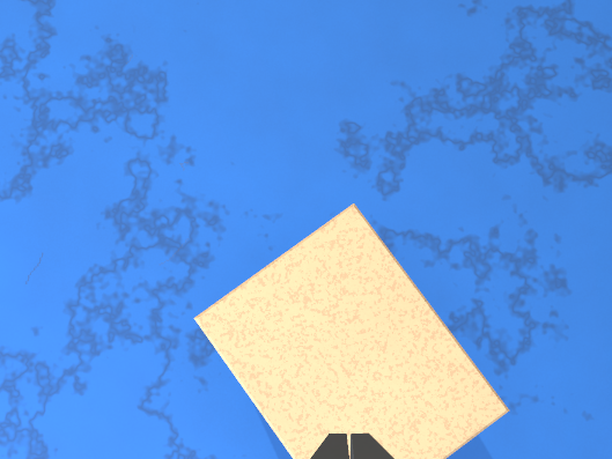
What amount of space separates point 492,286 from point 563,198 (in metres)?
0.049

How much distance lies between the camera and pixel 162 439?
0.346 metres

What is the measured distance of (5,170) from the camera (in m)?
0.364

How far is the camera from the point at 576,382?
351mm

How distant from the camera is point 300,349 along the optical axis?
0.264 meters

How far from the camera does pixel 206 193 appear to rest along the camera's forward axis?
0.363 meters

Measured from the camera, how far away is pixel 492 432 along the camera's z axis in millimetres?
348

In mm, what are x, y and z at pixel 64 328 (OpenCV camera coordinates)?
(-102, 42, 353)

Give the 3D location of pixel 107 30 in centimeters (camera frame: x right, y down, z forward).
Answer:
(-8.8, -8.8, 37.4)

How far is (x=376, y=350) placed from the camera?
264 millimetres

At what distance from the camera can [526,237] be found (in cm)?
36.1

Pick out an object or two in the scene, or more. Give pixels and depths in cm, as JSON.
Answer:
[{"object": "box", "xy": [351, 352], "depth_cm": 26.4}]

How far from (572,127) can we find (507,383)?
4.48 inches

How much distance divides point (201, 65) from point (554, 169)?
0.160 m
